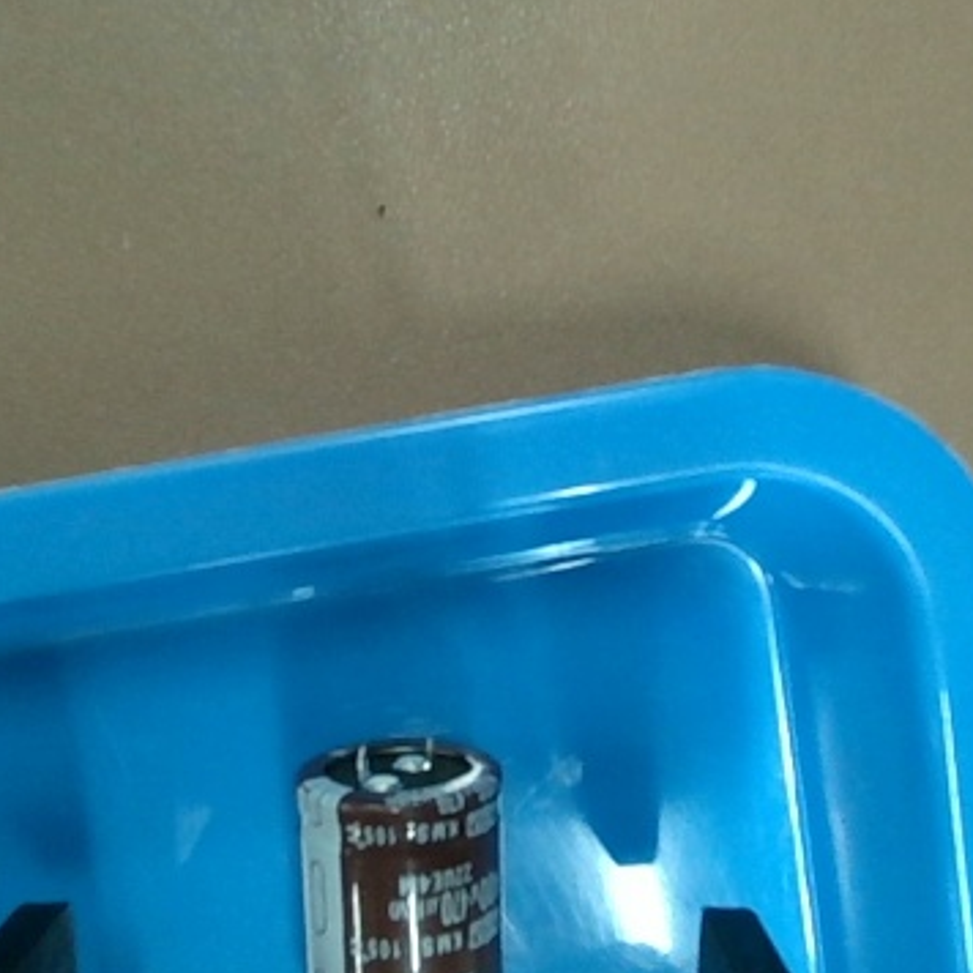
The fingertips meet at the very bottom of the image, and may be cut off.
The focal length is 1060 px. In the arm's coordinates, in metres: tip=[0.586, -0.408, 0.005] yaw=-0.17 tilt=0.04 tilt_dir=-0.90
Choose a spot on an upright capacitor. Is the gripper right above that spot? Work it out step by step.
Upright capacitor: pixel (400, 925)
Spot straight below the gripper: (387, 964)
Error right in the image ≈ 0.002 m
Error up in the image ≈ 0.016 m
Image right, in the arm's axes = (cos(yaw), sin(yaw)) = (cos(-0.17), sin(-0.17)) = (0.986, -0.169)
Image up, in the arm's axes = (-sin(yaw), cos(yaw)) = (0.169, 0.986)
Move = error right * image right + error up * image up = 0.002 * (0.986, -0.169) + 0.016 * (0.169, 0.986) = (0.005, 0.015) m
New position = tip + move = (0.586, -0.408) + (0.005, 0.015) = (0.591, -0.393) m
Distance to move = sqrt(0.005^2 + 0.015^2) = 0.016 m
Lined up (within 0.02 m)? 0.016 < 0.02, so yes
